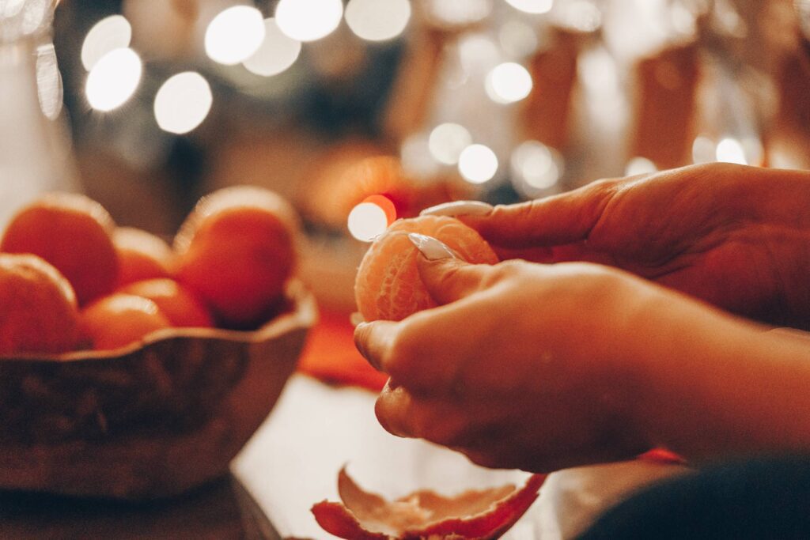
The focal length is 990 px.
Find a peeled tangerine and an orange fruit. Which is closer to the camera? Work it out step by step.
Peeled tangerine: pixel (400, 269), depth ≈ 33.4 cm
Orange fruit: pixel (239, 252), depth ≈ 43.4 cm
Comparison: 33.4 < 43.4
Answer: peeled tangerine
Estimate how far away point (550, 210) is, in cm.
38.9
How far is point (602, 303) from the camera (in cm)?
27.5
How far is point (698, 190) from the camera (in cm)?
37.7
